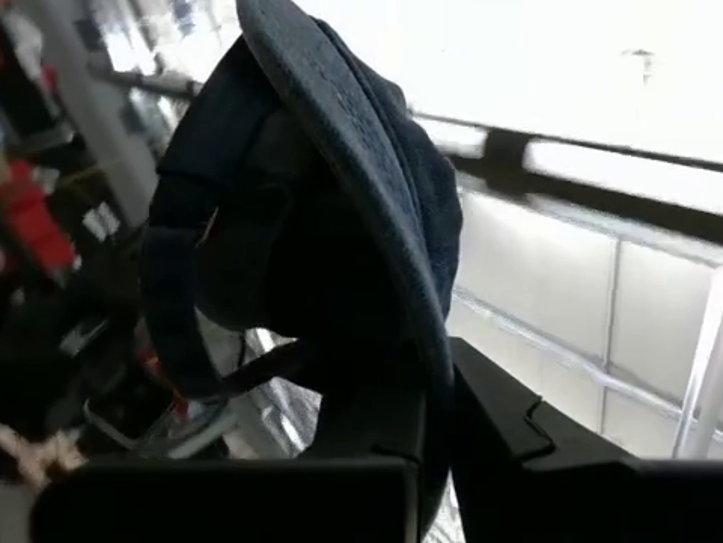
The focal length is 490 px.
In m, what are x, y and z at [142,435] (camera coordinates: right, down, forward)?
(-0.142, 0.106, 0.319)

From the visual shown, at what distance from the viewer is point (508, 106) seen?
2139 millimetres

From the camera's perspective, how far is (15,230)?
195.5 centimetres

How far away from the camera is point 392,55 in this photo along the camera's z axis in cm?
253.9

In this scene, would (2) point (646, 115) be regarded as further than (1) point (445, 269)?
Yes

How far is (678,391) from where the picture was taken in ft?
7.27

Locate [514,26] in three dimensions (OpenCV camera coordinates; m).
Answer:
(0.617, -0.985, 1.930)

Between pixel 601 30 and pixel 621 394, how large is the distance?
5.901ft

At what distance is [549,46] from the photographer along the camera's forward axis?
186.0 centimetres

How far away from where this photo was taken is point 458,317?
3.41 m

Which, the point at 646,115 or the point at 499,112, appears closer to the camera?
the point at 646,115

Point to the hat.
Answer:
[347,196]

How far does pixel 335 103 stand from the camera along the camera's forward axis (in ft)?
0.28

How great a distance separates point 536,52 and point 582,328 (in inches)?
55.22

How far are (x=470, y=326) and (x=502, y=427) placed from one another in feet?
11.09

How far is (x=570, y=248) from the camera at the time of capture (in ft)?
7.68

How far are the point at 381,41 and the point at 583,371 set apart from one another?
2110 millimetres

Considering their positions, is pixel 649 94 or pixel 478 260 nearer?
pixel 649 94
